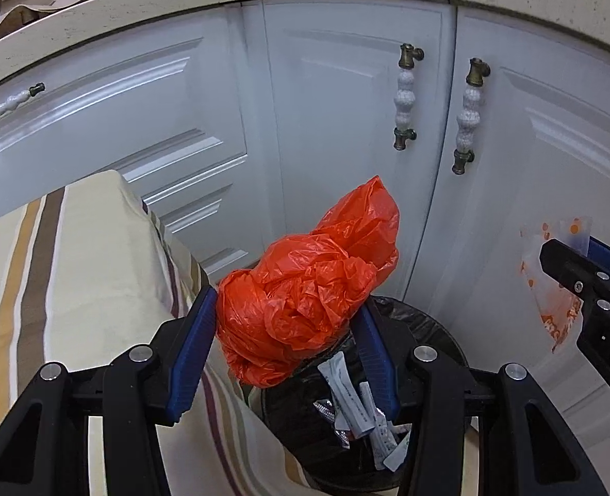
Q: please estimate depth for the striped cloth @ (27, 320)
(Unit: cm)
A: Around 17.0 centimetres.
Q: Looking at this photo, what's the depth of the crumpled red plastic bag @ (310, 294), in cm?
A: I'd say 9.7 centimetres.
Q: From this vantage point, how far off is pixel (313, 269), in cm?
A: Around 10.4 centimetres.
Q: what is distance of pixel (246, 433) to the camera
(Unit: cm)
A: 21.8 centimetres or so.
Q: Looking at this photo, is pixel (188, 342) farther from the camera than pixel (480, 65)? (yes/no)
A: no
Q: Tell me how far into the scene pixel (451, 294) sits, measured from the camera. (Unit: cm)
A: Looks like 41.9 centimetres.
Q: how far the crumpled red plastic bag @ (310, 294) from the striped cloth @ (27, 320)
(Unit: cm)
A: ~22.9 centimetres
